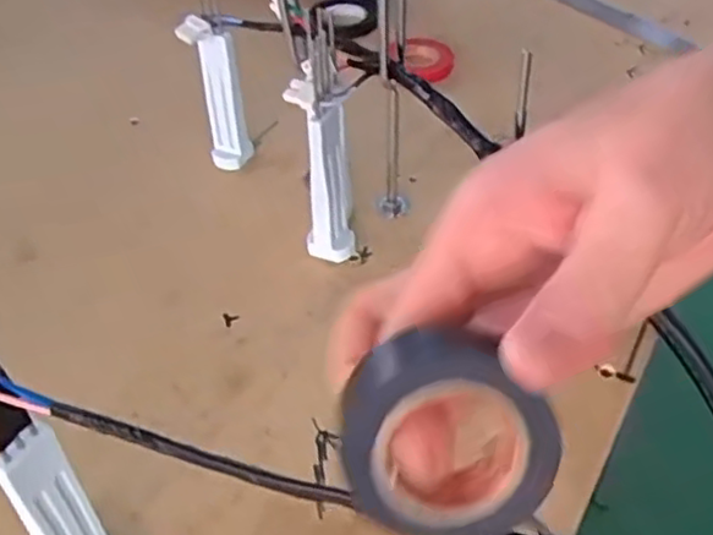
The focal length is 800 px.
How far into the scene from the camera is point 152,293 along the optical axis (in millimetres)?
495

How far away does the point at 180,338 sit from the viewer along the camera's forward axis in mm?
456

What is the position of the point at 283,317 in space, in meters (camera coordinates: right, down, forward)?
(-0.042, 0.029, 0.463)

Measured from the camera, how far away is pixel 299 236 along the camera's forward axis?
52.6 cm

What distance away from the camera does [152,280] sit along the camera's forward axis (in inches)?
19.78

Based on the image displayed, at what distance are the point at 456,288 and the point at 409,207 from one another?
323mm

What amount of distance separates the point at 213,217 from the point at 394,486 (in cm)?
37.4

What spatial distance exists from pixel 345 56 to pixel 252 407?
0.673ft

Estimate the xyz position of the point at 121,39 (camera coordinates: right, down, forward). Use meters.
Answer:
(-0.241, -0.234, 0.830)

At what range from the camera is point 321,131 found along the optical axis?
0.438 meters

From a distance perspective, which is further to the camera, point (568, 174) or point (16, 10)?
point (16, 10)

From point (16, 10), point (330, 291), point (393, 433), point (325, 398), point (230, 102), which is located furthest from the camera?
point (16, 10)

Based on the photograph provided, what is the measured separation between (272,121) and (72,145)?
12.76 inches

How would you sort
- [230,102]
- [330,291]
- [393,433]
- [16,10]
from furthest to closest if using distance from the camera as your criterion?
[16,10]
[230,102]
[330,291]
[393,433]

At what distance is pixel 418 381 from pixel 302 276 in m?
0.310

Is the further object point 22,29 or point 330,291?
point 22,29

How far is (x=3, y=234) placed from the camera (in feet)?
1.678

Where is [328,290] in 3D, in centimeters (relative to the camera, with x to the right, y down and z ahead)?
(-1.7, 1.4, 48.0)

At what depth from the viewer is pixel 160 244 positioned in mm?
520

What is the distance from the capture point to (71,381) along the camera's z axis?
42.7 cm

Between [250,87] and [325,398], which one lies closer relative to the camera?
[325,398]

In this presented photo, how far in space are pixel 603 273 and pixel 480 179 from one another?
42 millimetres

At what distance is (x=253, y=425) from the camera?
411 millimetres
